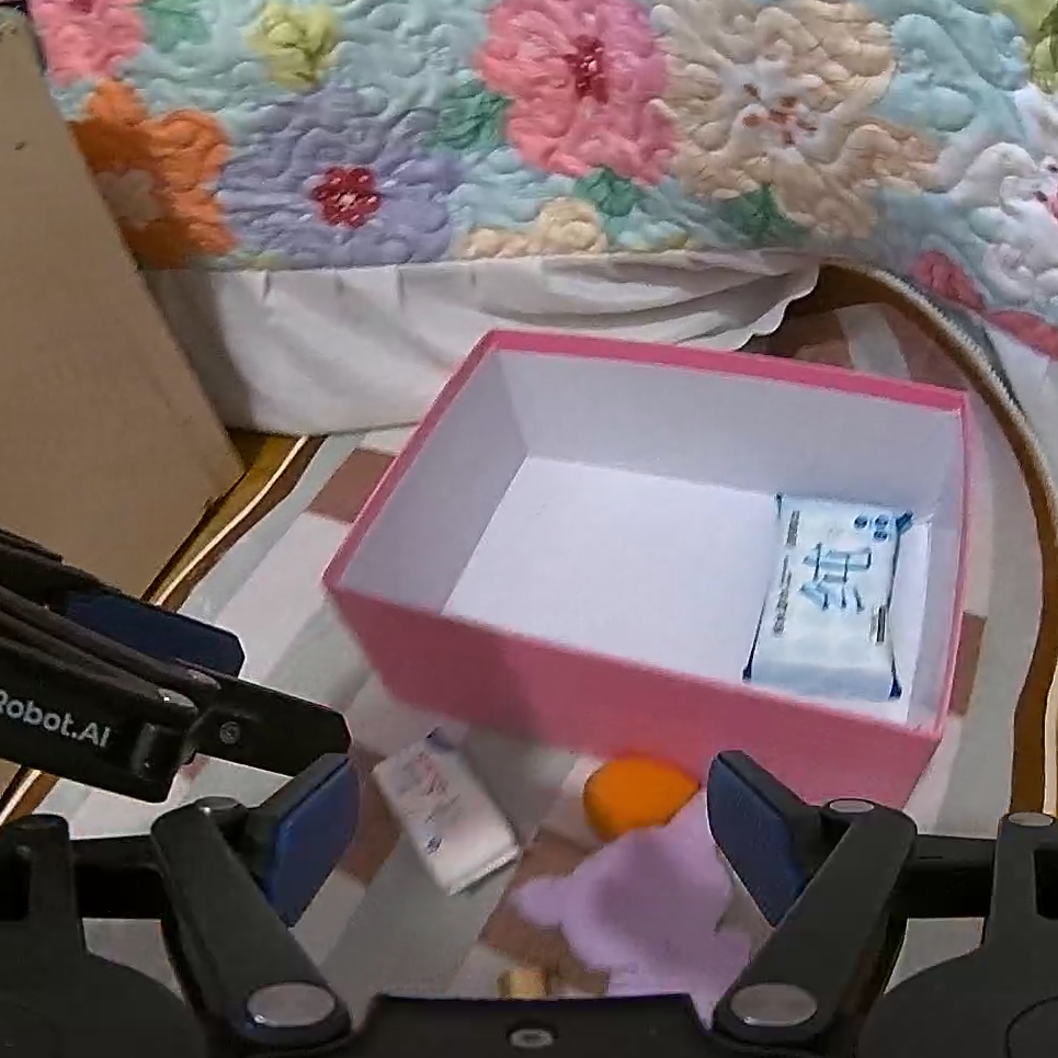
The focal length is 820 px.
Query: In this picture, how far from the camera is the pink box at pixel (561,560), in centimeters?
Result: 49.5 cm.
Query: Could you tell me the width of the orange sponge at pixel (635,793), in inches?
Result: 1.4 in.
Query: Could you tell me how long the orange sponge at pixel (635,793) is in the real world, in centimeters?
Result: 5.2 cm.
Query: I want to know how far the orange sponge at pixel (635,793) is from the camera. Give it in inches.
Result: 14.5 in.
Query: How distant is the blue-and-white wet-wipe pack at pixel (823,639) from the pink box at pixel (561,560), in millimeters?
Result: 165 mm.
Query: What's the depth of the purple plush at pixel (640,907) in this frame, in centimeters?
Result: 33.1 cm.
